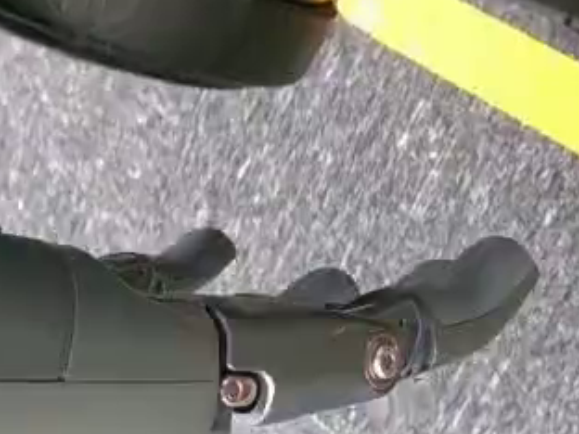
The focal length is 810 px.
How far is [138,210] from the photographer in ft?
1.503

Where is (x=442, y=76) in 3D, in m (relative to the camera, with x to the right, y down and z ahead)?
(0.071, -0.065, 0.366)

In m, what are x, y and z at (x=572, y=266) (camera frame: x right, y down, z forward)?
(0.120, 0.020, 0.339)

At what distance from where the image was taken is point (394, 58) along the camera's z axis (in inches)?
14.80

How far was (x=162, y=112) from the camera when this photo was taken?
1.467 feet

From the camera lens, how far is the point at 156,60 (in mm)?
98

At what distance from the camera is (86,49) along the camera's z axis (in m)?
0.095

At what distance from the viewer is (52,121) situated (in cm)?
49.0

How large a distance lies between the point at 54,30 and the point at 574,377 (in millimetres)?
303

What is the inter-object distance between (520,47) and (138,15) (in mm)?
284

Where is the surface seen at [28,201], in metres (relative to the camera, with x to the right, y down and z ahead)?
(-0.161, -0.011, 0.503)

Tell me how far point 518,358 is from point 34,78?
0.330 meters

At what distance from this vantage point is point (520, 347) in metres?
0.352

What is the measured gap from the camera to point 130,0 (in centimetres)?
9.2

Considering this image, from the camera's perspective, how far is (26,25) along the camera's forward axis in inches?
3.61
